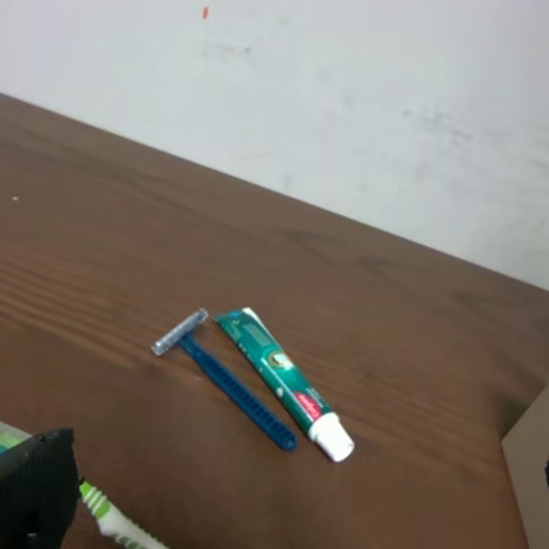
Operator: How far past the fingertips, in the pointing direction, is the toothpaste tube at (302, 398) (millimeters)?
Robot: about 180 millimeters
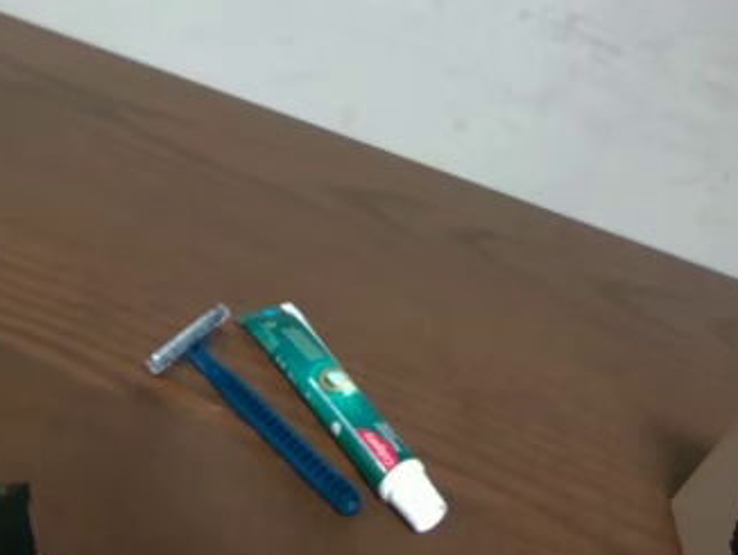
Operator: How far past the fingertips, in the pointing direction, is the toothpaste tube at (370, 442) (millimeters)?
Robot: about 178 millimeters
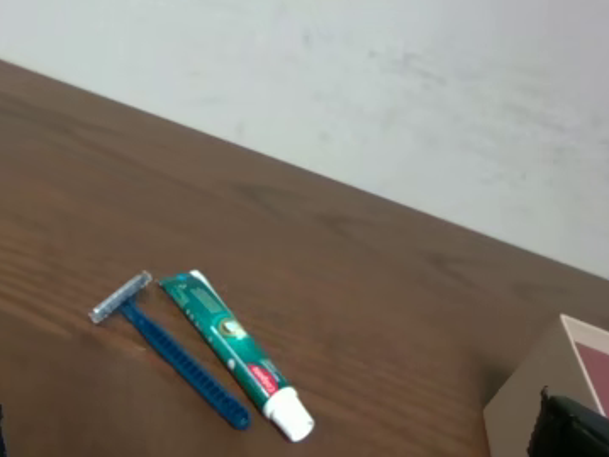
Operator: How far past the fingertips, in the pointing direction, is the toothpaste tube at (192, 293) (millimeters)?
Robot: about 240 millimeters
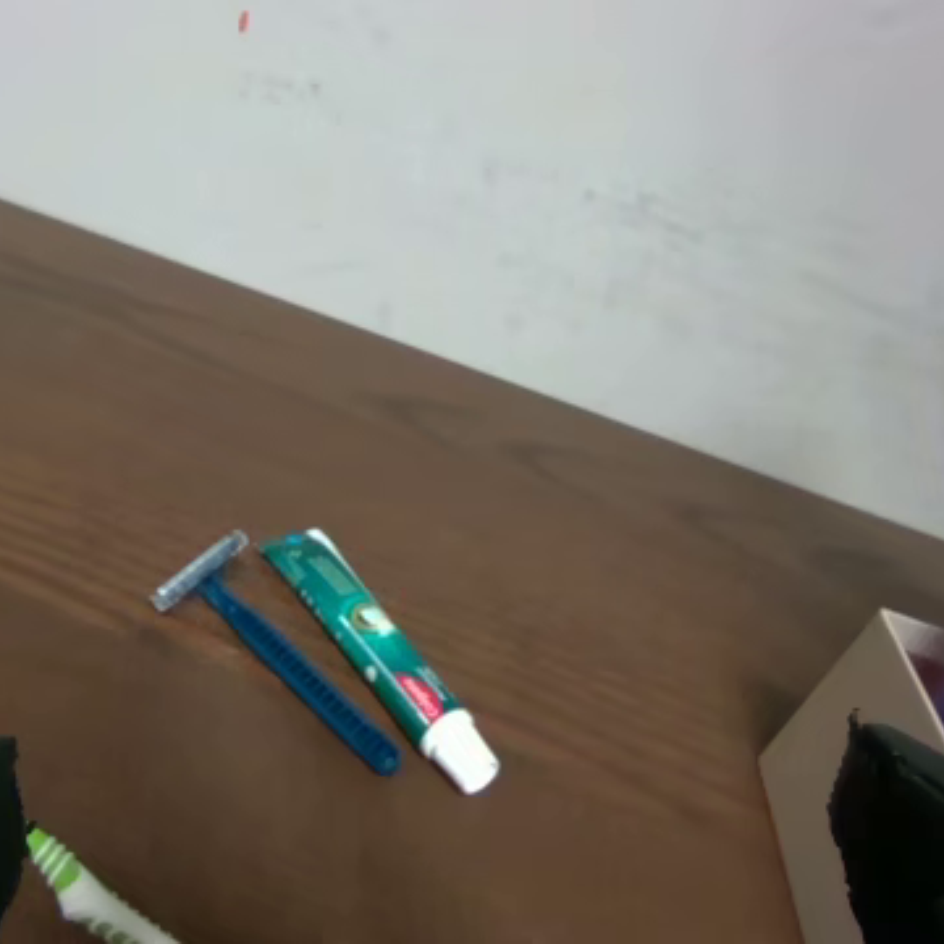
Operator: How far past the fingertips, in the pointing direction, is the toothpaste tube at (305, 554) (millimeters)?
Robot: about 246 millimeters
